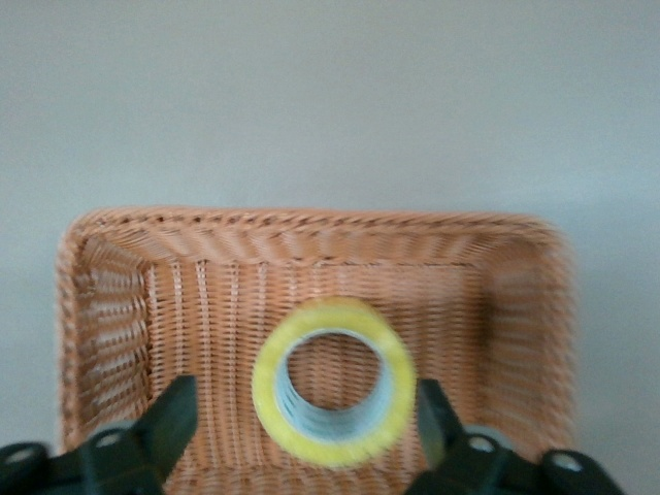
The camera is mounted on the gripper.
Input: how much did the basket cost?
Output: Can't tell the basket's price from a photo.
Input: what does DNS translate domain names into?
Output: IP addresses
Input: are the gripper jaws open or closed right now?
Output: The jaws are open, with a gap between them.
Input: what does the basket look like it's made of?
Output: It looks like woven wicker or a similar rattan-style material.
Input: With a tolerance of 30 mm, is the gripper pointed at the basket at [310, 222]?
Output: no
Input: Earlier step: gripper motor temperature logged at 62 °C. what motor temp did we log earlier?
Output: The logged gripper motor temperature was 62 °C.
